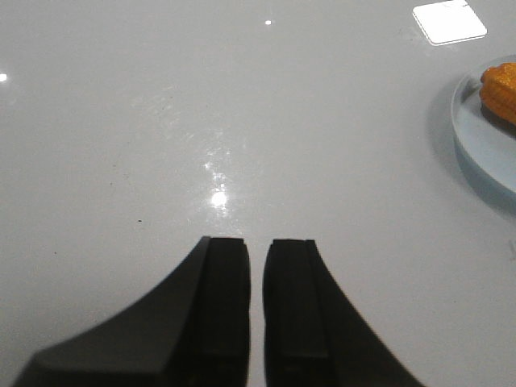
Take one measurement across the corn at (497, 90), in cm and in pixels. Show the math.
Actual size ≈ 4.4 cm
Edges: (497, 67), (497, 115)
Size in pixels = 115 - 67 = 48 px
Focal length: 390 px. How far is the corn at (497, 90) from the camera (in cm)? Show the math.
Distance from the camera = focal length * actual size / size in pixels = 390 * 4.4 / 48 = 35.8 cm
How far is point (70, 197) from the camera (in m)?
0.371
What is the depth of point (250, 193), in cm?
35.7
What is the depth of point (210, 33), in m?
0.487
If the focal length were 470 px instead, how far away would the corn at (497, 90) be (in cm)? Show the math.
Distance from the camera = focal length * actual size / size in pixels = 470 * 4.4 / 48 = 43.1 cm
